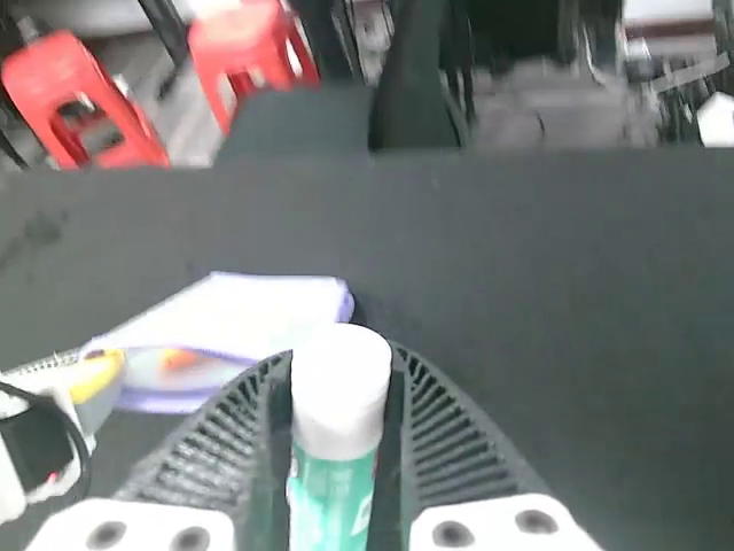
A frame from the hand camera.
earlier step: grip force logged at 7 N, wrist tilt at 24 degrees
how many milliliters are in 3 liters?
there are 3000 milliliters in 3 liters.
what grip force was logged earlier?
7 N
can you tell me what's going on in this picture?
a gripper with ribbed black fingers is holding a small white-capped teal tube over a dark tabletop, with a pale pouch-like item on the table and stools in the blurry background.
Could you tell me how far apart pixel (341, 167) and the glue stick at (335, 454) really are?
Approx. 0.403 m.
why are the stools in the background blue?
they're not blue, they're red.
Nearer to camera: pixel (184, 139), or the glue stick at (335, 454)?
The glue stick at (335, 454).
